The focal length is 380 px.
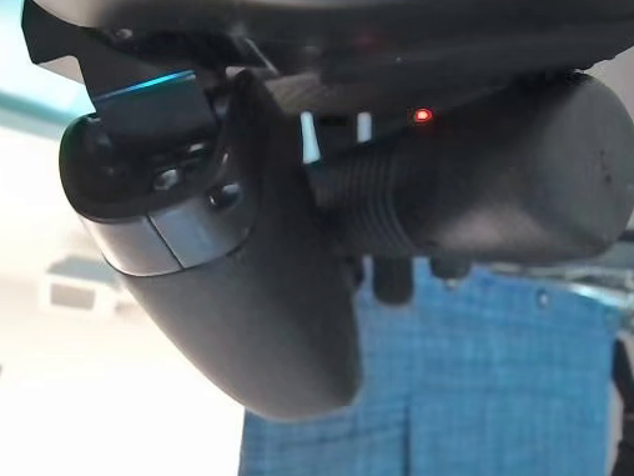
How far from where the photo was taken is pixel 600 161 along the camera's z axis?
6.3cm

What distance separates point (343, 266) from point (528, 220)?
40 millimetres

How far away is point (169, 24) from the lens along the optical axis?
0.160 ft

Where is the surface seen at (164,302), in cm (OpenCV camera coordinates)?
(-2.6, 1.1, 6.8)

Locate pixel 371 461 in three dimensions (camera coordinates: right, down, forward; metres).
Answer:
(0.026, 0.106, 0.178)

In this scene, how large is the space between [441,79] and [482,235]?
2.8 centimetres

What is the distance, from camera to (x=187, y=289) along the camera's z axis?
0.064m

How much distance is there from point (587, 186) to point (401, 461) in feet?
0.571

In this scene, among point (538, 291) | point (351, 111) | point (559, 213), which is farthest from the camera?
point (538, 291)

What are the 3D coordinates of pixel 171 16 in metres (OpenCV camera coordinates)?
(-0.017, -0.026, 0.047)

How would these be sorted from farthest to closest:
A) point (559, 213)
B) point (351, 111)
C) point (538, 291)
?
point (538, 291)
point (351, 111)
point (559, 213)

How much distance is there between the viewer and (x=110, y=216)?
5.6 centimetres

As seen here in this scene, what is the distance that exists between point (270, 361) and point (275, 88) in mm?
54

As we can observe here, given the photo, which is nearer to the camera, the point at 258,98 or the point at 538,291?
the point at 258,98

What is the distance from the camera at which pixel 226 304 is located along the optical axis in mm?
67

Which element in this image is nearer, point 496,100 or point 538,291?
point 496,100

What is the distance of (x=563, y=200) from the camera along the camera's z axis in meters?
0.057

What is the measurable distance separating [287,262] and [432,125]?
0.038 m

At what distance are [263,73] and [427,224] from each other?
0.039 meters

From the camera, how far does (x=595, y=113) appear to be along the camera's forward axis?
63 mm

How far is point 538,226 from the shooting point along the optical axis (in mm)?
59

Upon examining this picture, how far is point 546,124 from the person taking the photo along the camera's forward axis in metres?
0.058
